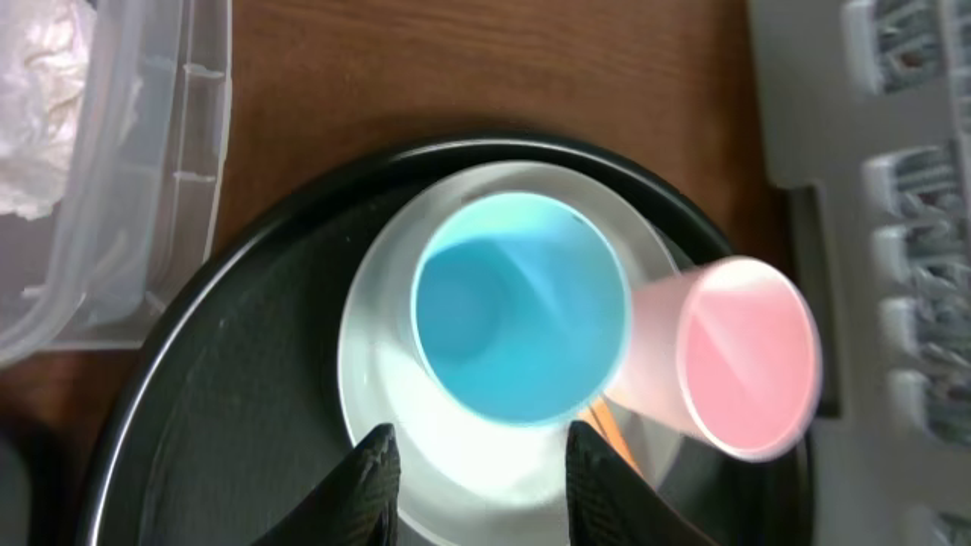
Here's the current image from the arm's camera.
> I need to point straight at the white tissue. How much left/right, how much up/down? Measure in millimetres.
left 145, up 51
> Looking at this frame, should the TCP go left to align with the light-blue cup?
No
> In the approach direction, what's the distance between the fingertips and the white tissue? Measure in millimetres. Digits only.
97
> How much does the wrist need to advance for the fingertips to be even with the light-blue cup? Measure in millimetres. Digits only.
149
